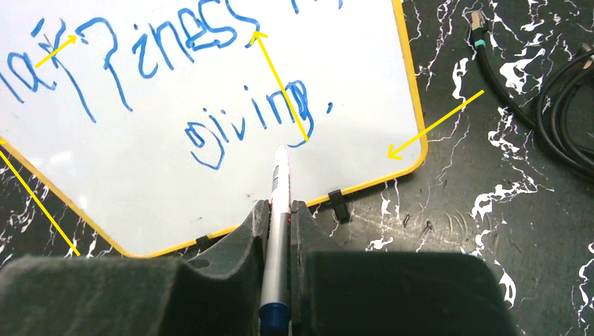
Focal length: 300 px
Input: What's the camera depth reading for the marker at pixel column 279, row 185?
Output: It's roughly 15.4 centimetres from the lens.
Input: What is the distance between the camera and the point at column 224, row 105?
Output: Roughly 24.3 centimetres from the viewpoint.
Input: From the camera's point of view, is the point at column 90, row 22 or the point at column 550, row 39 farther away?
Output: It's the point at column 550, row 39.
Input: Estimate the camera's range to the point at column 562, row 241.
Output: Roughly 26.4 centimetres from the viewpoint.
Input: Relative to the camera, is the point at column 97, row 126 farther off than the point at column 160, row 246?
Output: No.
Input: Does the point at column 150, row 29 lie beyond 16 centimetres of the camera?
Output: Yes.
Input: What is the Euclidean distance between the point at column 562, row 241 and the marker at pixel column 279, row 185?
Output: Just about 27.2 centimetres.
